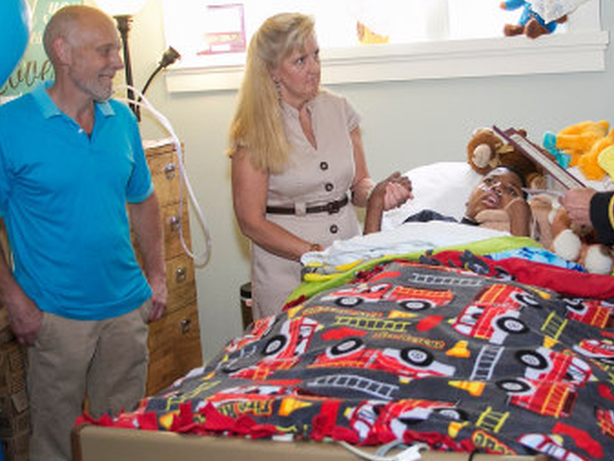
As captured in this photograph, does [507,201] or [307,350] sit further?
[507,201]

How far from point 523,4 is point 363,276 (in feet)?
6.70

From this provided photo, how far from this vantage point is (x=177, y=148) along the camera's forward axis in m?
3.91

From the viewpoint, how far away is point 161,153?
173 inches

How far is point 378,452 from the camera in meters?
1.63

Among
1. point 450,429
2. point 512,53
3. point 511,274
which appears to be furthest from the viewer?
point 512,53

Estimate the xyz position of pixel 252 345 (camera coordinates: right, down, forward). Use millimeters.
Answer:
(-118, 254, 2278)

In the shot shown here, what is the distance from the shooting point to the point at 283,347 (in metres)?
2.15

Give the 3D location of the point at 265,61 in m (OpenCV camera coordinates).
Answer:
(-0.12, -0.52, 3.15)

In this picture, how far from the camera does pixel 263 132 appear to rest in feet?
10.3

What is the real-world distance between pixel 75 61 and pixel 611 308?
164 centimetres

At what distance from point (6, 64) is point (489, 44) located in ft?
6.31

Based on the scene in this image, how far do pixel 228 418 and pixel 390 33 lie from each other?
2.98 meters

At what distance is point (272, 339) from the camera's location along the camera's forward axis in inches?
86.8

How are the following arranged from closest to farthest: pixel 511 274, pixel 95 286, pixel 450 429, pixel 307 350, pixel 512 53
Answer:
pixel 450 429 → pixel 307 350 → pixel 511 274 → pixel 95 286 → pixel 512 53

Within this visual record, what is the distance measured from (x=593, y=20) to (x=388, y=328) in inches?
97.7

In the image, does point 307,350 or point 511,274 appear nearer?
point 307,350

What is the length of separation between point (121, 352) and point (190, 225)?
1.86 m

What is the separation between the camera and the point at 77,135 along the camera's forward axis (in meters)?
3.02

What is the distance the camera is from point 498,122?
432cm

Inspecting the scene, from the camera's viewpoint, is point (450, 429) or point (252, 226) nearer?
point (450, 429)

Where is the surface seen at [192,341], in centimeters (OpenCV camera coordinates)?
(-51, 50, 467)

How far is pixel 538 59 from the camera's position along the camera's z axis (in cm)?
417
